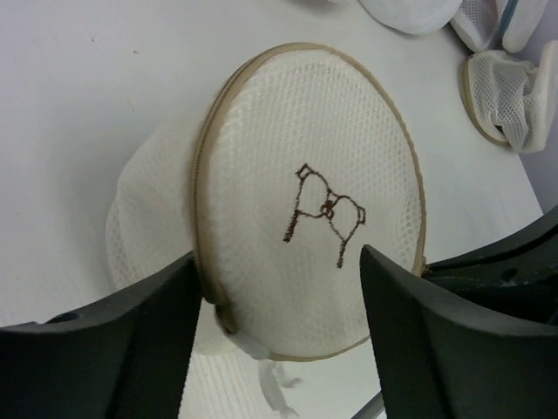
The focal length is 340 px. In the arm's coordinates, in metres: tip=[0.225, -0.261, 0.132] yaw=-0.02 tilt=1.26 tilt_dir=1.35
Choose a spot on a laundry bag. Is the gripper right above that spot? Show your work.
Laundry bag: at (288, 148)
Spot straight below the gripper: (280, 253)
Error right in the picture ≈ -0.002 m
Error up in the picture ≈ 0.045 m
Picture right, in the arm's axes = (cos(yaw), sin(yaw)) = (cos(-0.02), sin(-0.02)) = (1.000, -0.020)
Picture up, in the arm's axes = (-sin(yaw), cos(yaw)) = (0.020, 1.000)
Move = error right · picture right + error up · picture up = -0.002 · (1.000, -0.020) + 0.045 · (0.020, 1.000) = (-0.001, 0.045) m
Goal = tip + move = (0.225, -0.261) + (-0.001, 0.045) = (0.224, -0.216) m
Length of the move = √((-0.001)² + 0.045²) = 0.045 m
Lined up (within 0.02 m)? 0.045 ≥ 0.02, so no
